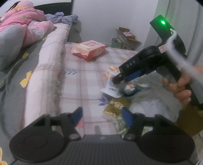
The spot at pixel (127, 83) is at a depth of 27.5 cm.
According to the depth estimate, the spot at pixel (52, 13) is 113.2 cm from the camera.
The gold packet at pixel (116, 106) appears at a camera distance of 23.4 cm.
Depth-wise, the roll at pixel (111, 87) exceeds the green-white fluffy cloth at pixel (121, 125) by 6.5 cm.
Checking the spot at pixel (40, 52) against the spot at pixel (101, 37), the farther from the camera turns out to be the spot at pixel (101, 37).
